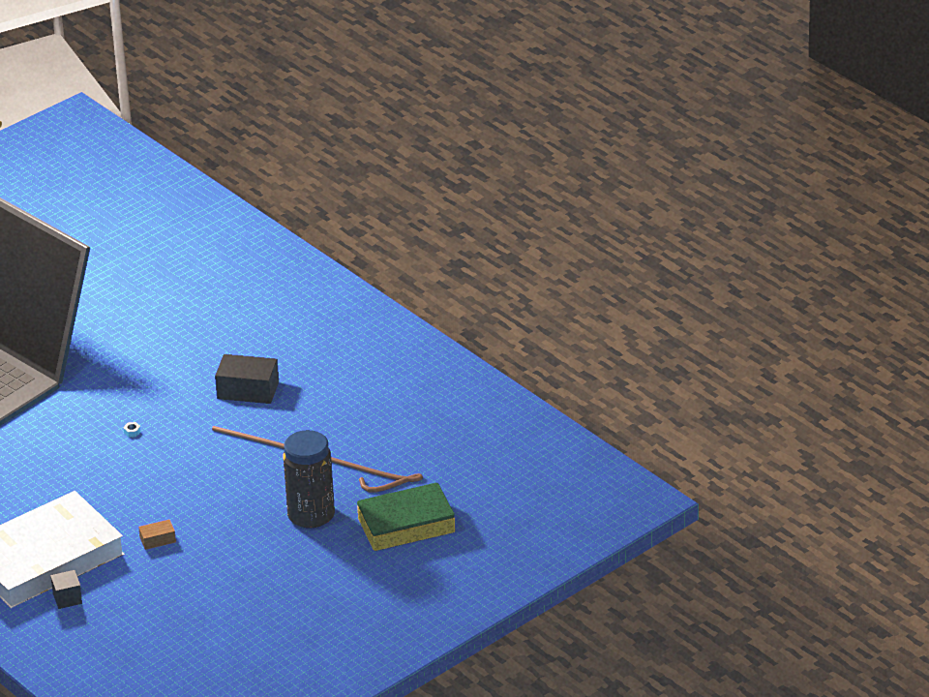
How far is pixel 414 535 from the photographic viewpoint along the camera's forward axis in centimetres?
506.7

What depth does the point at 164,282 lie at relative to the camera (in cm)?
554.8

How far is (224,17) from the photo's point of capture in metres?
7.28

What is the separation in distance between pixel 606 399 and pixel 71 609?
153.9 cm

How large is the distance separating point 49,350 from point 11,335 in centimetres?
7.6

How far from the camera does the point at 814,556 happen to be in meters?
6.00

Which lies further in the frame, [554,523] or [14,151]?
[14,151]

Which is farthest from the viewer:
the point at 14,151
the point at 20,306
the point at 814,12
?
the point at 814,12

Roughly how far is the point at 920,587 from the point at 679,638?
38.1cm

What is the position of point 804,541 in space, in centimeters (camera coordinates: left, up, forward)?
(-51.9, -29.5, 602.6)

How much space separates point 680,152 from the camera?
687.9cm

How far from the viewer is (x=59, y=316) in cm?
533.1

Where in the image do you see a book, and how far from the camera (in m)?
(52, 546), 5.042 m

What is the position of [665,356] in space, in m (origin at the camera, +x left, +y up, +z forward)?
(-0.326, -0.013, 6.410)

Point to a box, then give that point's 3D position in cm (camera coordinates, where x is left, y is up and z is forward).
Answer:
[247, 378], at (29.2, -4.1, 529.7)

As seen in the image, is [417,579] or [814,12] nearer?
[417,579]

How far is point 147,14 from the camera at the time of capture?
729.7 cm

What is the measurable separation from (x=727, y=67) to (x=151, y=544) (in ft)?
7.62

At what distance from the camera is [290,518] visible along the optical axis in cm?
510.4
